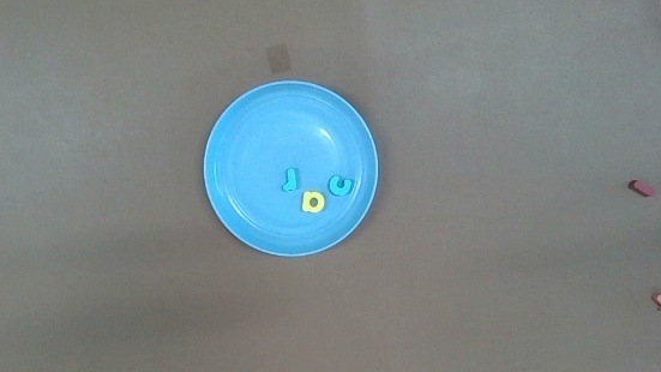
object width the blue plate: 20 centimetres
